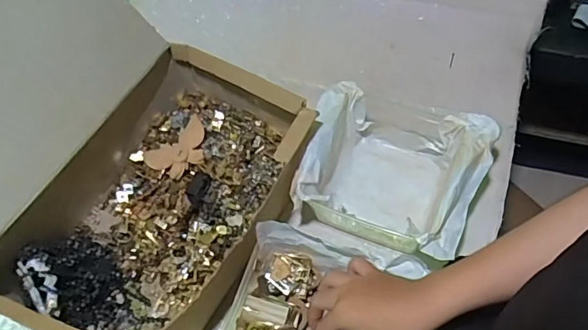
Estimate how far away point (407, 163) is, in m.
0.532
